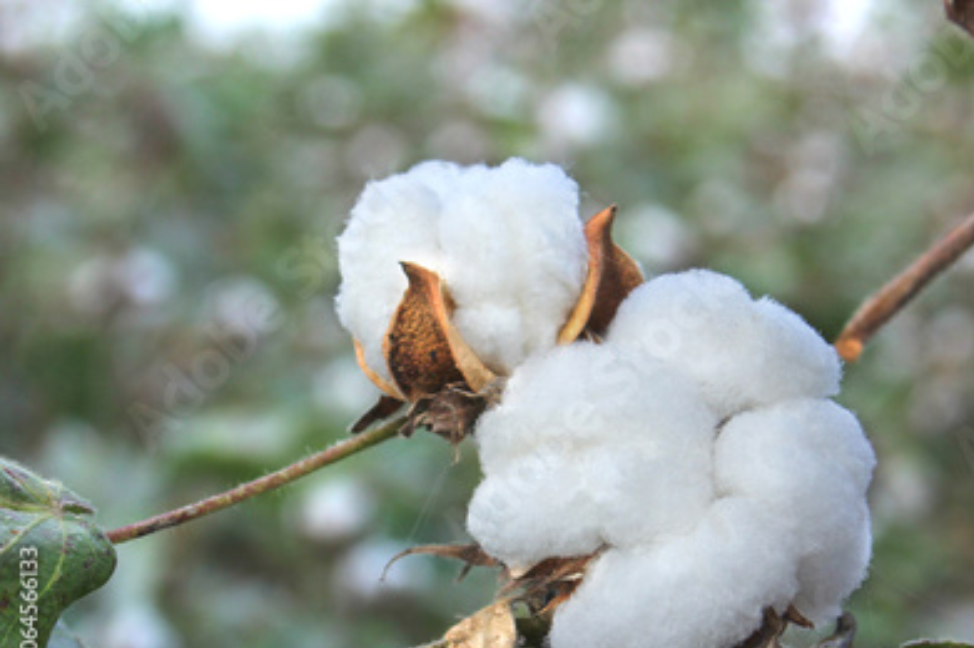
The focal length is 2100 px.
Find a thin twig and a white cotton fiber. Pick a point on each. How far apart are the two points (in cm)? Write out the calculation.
Thin twig: pixel (260, 482), depth ≈ 31.3 cm
White cotton fiber: pixel (678, 482), depth ≈ 29.6 cm
Gap in the image plane ≈ 6.2 cm
Depth gap = 31.3 − 29.6 = 1.7 cm
Straight-line distance = √(gap in the image plane² + depth gap²) = √(6.2² + 1.7²) = 6.4 cm
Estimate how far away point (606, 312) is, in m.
0.31
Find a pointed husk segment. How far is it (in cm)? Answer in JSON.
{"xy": [601, 280], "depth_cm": 31.1}
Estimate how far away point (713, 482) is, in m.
0.30
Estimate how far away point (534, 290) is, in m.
0.31
